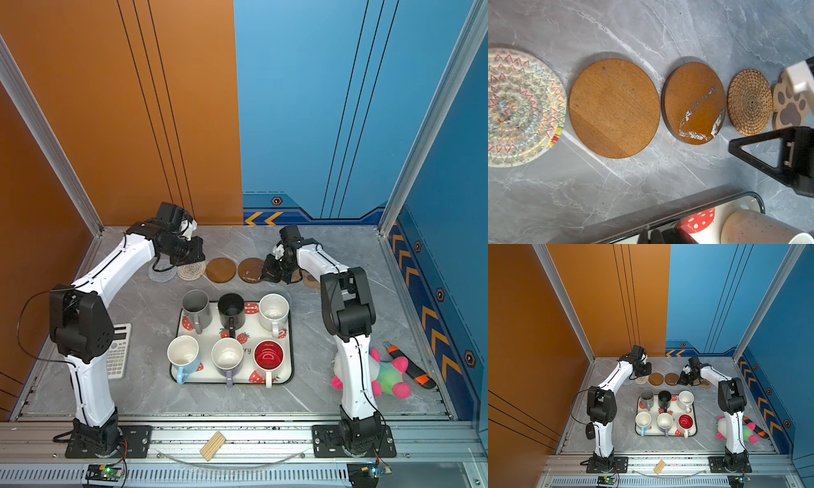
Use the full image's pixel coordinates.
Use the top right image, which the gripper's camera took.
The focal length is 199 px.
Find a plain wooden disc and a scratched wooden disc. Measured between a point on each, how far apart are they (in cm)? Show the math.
Plain wooden disc: pixel (615, 108), depth ≈ 23.1 cm
Scratched wooden disc: pixel (693, 102), depth ≈ 27.9 cm
Difference across the image ≈ 10.2 cm
Depth difference = 27.9 − 23.1 = 4.8 cm
Straight-line distance = √(difference across the image² + depth difference²) = √(10.2² + 4.8²) = 11.3 cm
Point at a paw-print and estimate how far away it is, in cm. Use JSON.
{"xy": [788, 110], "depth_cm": 38.3}
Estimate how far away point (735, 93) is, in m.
0.322
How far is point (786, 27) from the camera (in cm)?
38.9
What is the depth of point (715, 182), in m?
0.314
